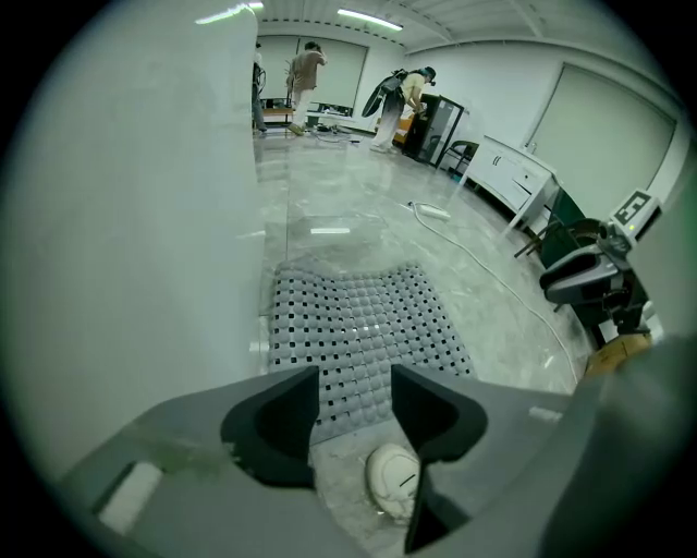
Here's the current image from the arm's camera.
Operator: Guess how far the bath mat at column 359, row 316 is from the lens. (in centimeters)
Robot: Approximately 37.7 cm.
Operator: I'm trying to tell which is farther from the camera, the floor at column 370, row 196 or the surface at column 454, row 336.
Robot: The floor at column 370, row 196 sits farther back.
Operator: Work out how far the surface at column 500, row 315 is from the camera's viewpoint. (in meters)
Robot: Estimated at 0.472 m.
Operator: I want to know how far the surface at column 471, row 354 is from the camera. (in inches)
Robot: I'd say 14.4 in.
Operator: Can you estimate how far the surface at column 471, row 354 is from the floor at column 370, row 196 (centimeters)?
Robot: Estimated: 82.1 cm.
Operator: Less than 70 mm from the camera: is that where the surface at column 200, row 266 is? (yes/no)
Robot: no
